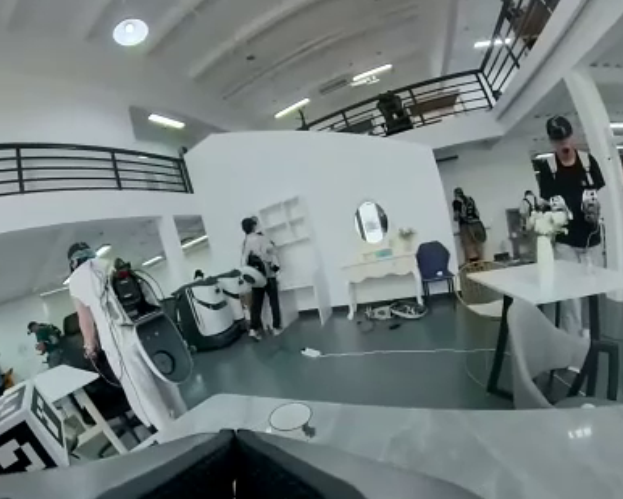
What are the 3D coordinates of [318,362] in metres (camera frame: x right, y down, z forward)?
(0.112, 1.093, 2.273)

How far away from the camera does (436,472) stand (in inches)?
11.04

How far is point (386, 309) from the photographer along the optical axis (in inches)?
126.20

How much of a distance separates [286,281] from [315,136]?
222.6cm

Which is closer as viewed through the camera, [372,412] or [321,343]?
[372,412]

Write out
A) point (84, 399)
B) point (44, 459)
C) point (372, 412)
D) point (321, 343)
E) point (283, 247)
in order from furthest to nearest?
point (283, 247) → point (321, 343) → point (84, 399) → point (372, 412) → point (44, 459)

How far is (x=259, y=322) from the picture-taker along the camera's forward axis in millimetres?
3488

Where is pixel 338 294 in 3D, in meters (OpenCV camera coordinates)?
(0.422, 0.681, 3.820)

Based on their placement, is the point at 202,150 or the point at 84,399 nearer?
the point at 84,399

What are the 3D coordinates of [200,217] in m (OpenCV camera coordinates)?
(-2.083, -0.702, 4.479)

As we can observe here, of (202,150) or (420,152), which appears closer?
(420,152)

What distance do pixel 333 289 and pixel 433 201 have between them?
187.6cm

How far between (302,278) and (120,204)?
3023mm

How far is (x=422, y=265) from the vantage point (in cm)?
324.5

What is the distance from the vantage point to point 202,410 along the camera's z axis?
0.534m

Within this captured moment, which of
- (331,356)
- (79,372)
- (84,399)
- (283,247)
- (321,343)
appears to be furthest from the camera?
(283,247)

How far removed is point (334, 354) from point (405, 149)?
282.7 cm

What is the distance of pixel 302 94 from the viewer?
292.52 inches

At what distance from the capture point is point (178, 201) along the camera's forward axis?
405.2cm

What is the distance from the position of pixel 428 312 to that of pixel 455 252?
93.2cm

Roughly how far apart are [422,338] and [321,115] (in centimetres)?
731.9

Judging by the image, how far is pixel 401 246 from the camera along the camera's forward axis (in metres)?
3.511

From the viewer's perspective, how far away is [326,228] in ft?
12.413
